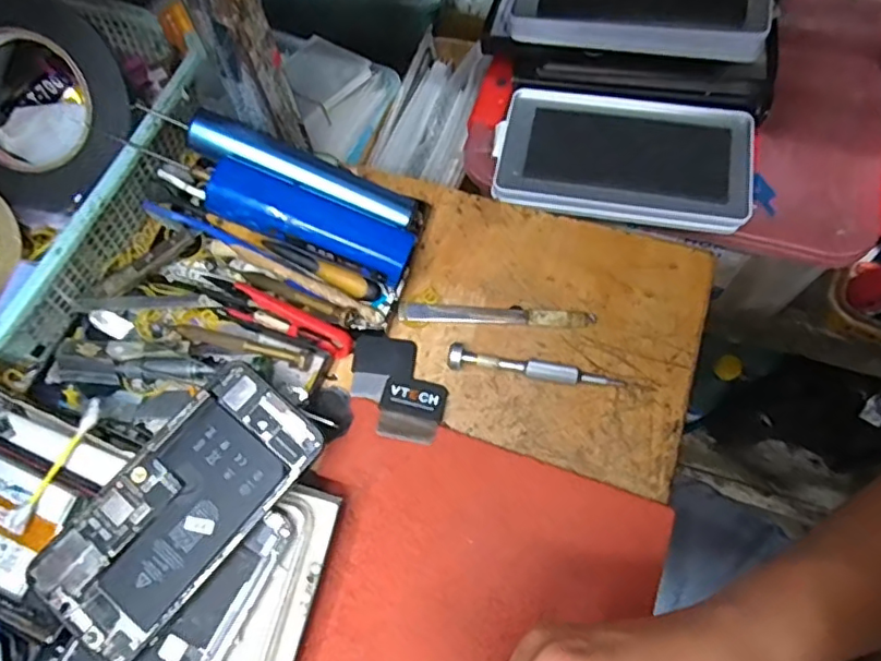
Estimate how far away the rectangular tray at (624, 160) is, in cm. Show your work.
Edges: (493, 145), (753, 176)
True span parallel to the image plane ≈ 19.9 cm
Span in the image = sqrt((753 - 493)^2 + (176 - 145)^2) = 262 px
Focal length ≈ 630 px
Distance = focal length * true span / span in the image = 630 * 19.9 / 262 = 47.9 cm
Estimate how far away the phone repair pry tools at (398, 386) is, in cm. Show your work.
Edges: (399, 339), (400, 439)
True span parallel to the image plane ≈ 6.4 cm
Span in the image = sqrt((400 - 399)^2 + (439 - 339)^2) = 100 px
Distance = focal length * true span / span in the image = 630 * 6.4 / 100 = 40.3 cm
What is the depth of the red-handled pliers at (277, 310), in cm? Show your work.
Edges: (207, 280), (354, 343)
True span parallel to the image plane ≈ 10.3 cm
Span in the image = sqrt((354 - 207)^2 + (343 - 280)^2) = 160 px
Distance = focal length * true span / span in the image = 630 * 10.3 / 160 = 40.6 cm
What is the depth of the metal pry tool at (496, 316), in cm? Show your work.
Edges: (396, 312), (595, 318)
True span parallel to the image plane ≈ 13.3 cm
Span in the image = sqrt((595 - 396)^2 + (318 - 312)^2) = 199 px
Distance = focal length * true span / span in the image = 630 * 13.3 / 199 = 42.1 cm
